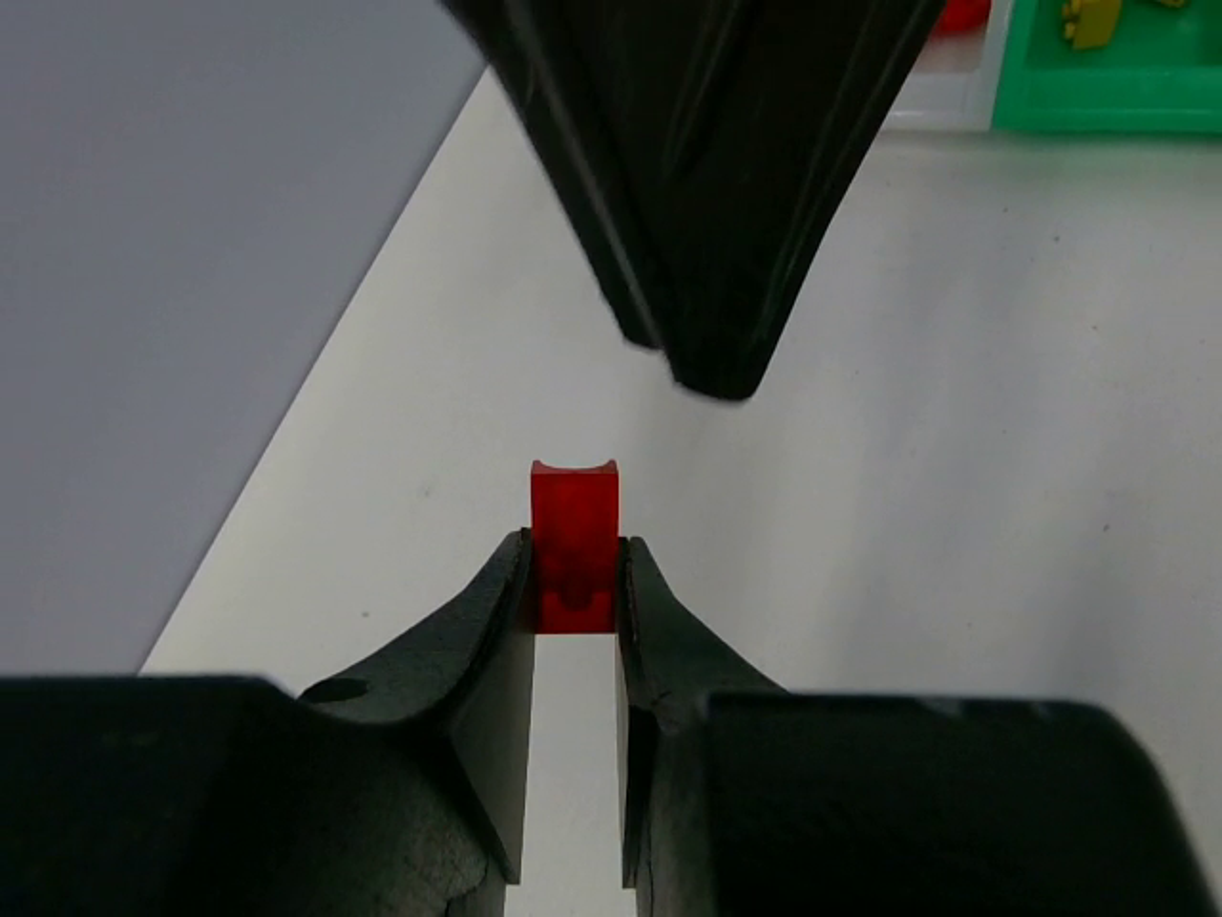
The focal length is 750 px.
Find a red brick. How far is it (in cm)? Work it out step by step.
Pixel: (577, 505)
Edge pixels: (533, 547), (617, 547)
Size in pixels = 617 − 533 = 84 px
Actual size ≈ 1.5 cm
Depth = focal length × actual size / size in pixels = 750 × 1.5 / 84 = 13.4 cm
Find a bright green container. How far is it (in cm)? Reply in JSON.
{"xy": [1108, 107], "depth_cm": 38.1}
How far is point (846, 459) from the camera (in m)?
0.389
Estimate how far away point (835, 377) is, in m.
0.409
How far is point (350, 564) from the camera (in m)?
0.465
